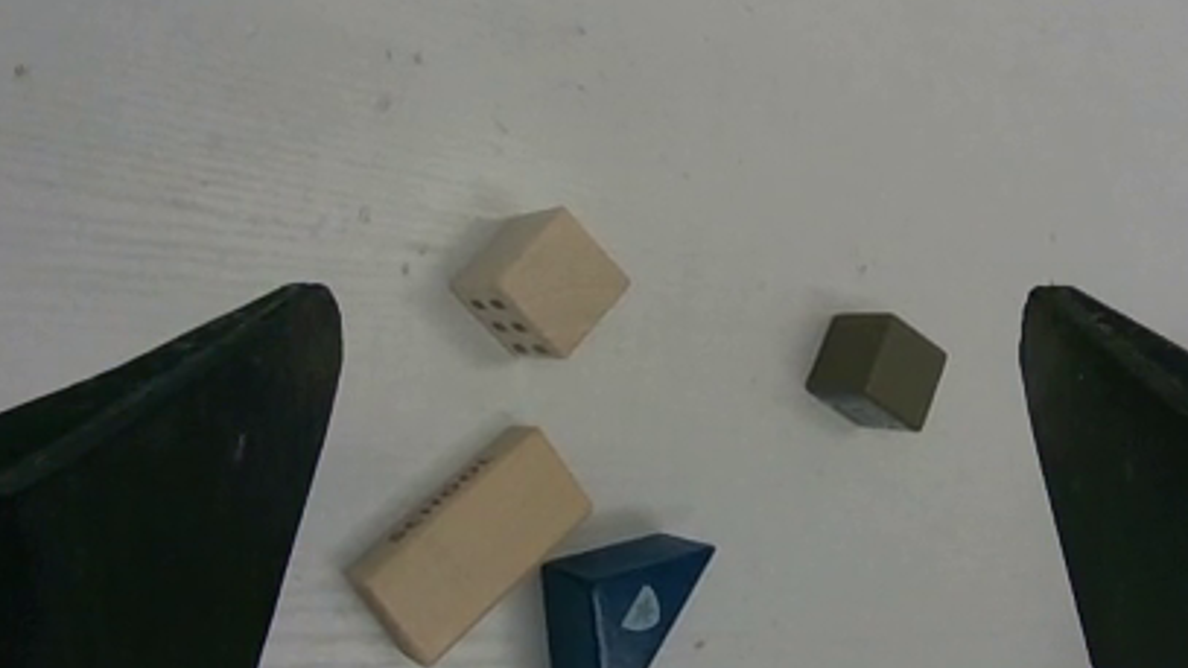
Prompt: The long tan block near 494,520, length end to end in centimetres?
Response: 6.0 cm

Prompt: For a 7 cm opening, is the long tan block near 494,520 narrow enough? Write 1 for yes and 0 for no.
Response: 1

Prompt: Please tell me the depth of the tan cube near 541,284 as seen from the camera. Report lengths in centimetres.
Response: 29.8 cm

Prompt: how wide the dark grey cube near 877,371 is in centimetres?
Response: 4.0 cm

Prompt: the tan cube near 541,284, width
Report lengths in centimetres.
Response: 3.9 cm

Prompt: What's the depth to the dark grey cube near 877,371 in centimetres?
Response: 36.0 cm

